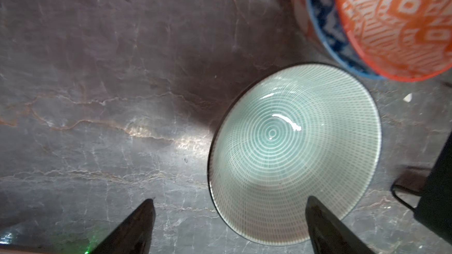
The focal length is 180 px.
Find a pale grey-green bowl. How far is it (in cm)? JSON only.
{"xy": [293, 152], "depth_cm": 15.4}
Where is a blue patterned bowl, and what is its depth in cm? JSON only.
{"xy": [320, 14], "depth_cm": 8.4}
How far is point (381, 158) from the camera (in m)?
0.194
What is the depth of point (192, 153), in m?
0.155
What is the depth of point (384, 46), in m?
0.118
